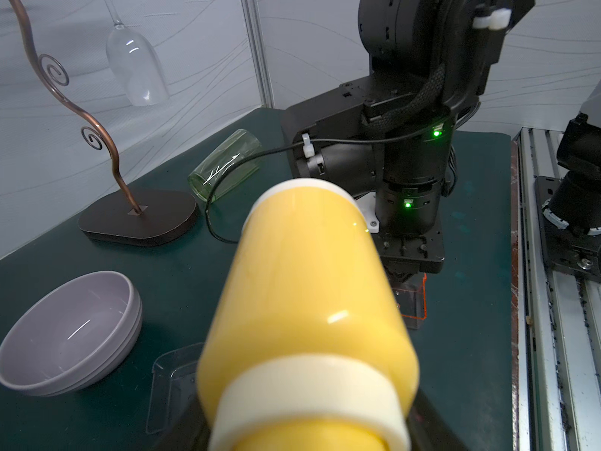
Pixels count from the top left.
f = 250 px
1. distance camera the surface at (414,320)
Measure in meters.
0.282 m
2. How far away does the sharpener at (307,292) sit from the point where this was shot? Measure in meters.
0.064 m
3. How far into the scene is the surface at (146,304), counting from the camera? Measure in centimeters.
34.6 cm
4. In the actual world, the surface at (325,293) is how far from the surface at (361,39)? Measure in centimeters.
19.1 cm
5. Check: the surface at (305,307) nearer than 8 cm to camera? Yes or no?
yes
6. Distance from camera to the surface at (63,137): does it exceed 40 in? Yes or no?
no
